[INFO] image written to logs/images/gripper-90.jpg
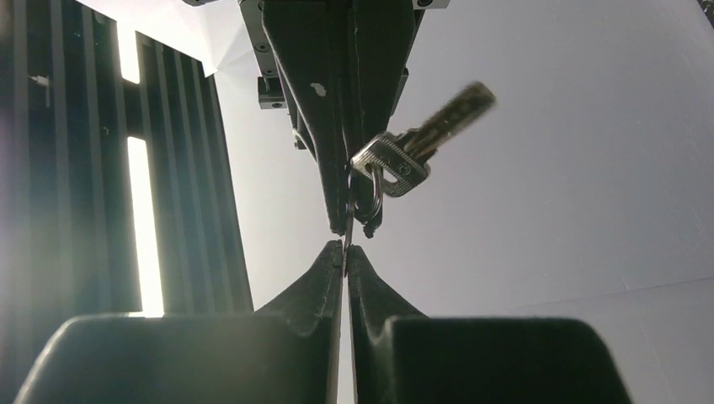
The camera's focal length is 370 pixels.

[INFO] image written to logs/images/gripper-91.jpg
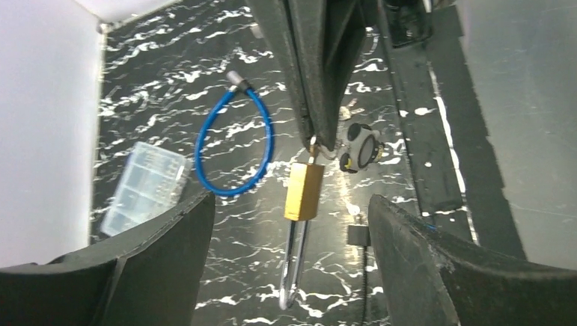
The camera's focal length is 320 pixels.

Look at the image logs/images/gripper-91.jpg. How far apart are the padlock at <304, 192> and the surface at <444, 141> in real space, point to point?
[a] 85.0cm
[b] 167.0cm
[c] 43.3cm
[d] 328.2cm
[c]

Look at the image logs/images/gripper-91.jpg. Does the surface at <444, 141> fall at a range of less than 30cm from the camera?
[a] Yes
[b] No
[b]

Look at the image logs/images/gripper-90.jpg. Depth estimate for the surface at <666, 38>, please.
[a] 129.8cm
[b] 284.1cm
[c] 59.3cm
[c]

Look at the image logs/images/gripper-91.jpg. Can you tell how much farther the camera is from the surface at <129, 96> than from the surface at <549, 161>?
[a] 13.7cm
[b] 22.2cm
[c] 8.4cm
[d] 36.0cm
[d]

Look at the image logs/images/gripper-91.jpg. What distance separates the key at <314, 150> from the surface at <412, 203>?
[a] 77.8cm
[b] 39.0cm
[b]

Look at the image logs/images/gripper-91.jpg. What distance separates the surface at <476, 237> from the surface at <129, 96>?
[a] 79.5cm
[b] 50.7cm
[a]

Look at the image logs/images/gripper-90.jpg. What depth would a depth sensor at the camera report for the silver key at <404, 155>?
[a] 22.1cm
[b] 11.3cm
[b]

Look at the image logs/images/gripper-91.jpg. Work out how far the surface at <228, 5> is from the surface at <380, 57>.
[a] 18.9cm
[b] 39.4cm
[b]

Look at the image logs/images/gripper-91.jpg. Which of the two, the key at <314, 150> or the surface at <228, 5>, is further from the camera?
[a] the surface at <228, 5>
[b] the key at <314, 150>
[a]

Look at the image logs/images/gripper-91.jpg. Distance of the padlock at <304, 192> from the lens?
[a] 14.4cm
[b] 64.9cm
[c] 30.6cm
[a]

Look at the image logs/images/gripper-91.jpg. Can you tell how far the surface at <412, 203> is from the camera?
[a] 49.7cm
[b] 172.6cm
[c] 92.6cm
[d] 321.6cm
[a]

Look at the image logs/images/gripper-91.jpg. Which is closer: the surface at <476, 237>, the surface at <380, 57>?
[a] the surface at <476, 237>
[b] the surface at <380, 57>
[a]

